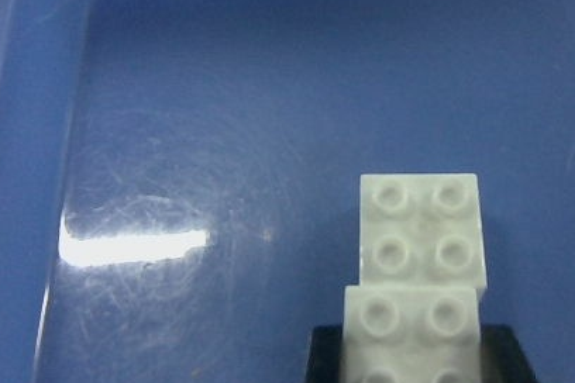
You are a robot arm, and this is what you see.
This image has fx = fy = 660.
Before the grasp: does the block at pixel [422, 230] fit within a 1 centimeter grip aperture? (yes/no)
no
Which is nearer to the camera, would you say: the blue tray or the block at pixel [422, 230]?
block
